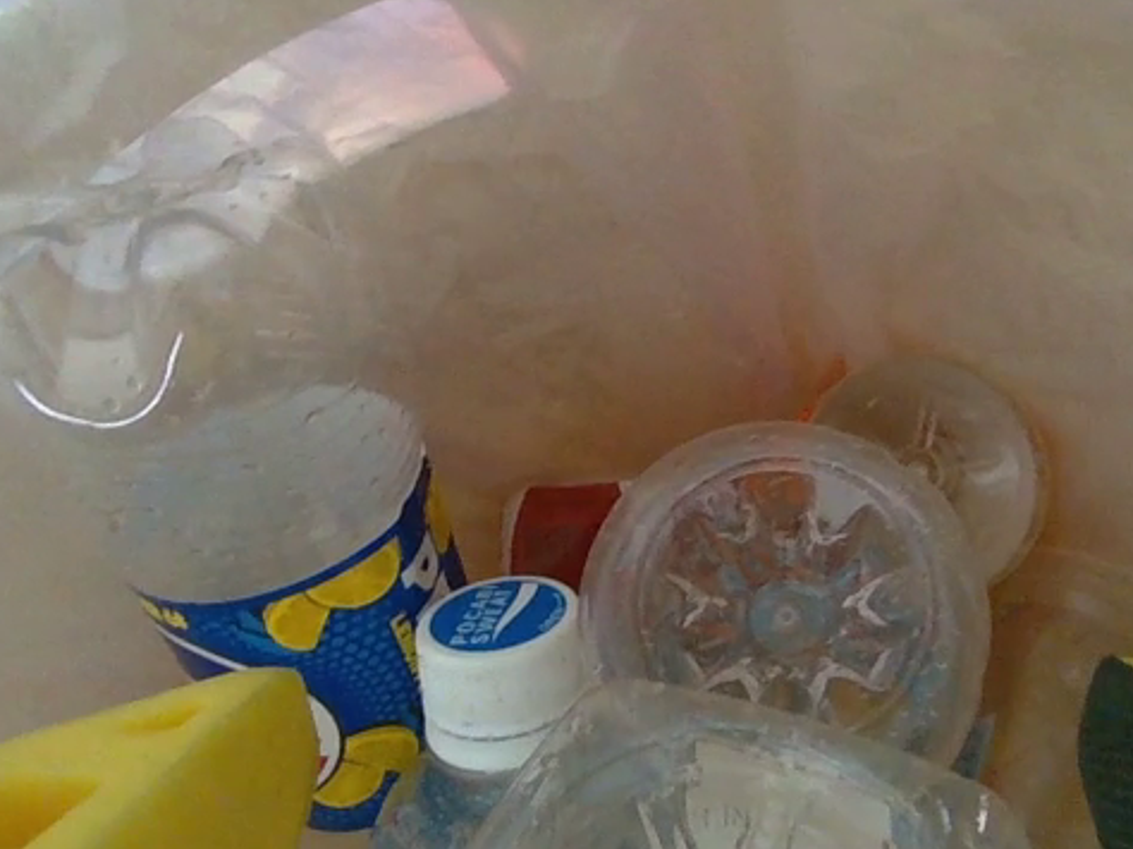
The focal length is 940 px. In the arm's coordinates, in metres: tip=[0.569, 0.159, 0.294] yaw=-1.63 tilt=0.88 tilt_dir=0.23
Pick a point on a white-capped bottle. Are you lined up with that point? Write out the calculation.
White-capped bottle: pixel (491, 658)
Where the gripper would land, going straight down: (756, 716)
Offset right in the picture ~ -0.054 m
Offset up in the picture ~ 0.010 m
Picture right, in the arm's axes = (cos(yaw), sin(yaw)) = (cos(-1.63), sin(-1.63)) = (-0.059, -0.998)
Picture up, in the arm's axes = (-sin(yaw), cos(yaw)) = (0.998, -0.059)
Move = offset right * picture right + offset up * picture up = -0.054 * (-0.059, -0.998) + 0.010 * (0.998, -0.059) = (0.013, 0.053) m
Target = tip + move = (0.569, 0.159) + (0.013, 0.053) = (0.582, 0.212) m
Distance to move = sqrt(0.013**2 + 0.053**2) = 0.055 m
Lined up (within 0.02 m)? 0.055 >= 0.02, so no
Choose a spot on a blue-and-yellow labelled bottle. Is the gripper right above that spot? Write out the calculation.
Blue-and-yellow labelled bottle: pixel (264, 498)
Where the gripper would land, going straight down: (756, 716)
Offset right in the picture ~ -0.085 m
Offset up in the picture ~ 0.034 m
Picture right, in the arm's axes = (cos(yaw), sin(yaw)) = (cos(-1.63), sin(-1.63)) = (-0.059, -0.998)
Picture up, in the arm's axes = (-sin(yaw), cos(yaw)) = (0.998, -0.059)
Move = offset right * picture right + offset up * picture up = -0.085 * (-0.059, -0.998) + 0.034 * (0.998, -0.059) = (0.039, 0.083) m
Target = tip + move = (0.569, 0.159) + (0.039, 0.083) = (0.608, 0.242) m
Distance to move = sqrt(0.039**2 + 0.083**2) = 0.092 m
Lined up (within 0.02 m)? 0.092 >= 0.02, so no
